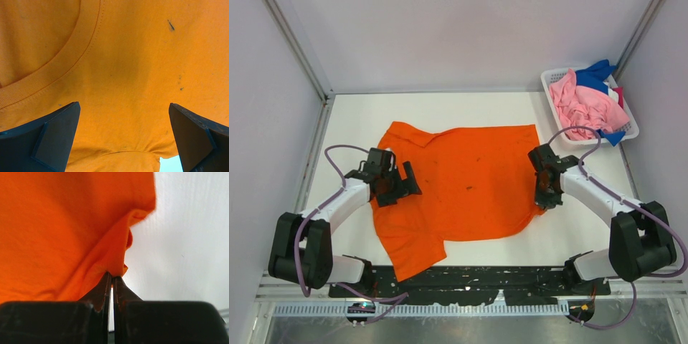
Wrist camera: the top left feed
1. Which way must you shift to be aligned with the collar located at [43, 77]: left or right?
Easy: left.
